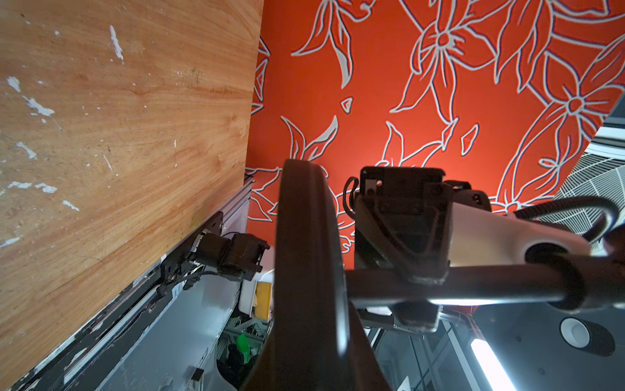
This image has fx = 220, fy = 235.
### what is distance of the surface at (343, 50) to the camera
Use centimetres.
60.9 cm

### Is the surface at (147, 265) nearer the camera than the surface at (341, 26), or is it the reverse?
the surface at (147, 265)

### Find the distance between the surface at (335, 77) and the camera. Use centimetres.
63.0 cm

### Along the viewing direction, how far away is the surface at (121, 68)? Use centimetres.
23.0 cm

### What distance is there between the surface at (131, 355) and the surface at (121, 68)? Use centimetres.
40.3 cm

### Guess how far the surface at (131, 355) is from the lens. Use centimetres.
35.4 cm

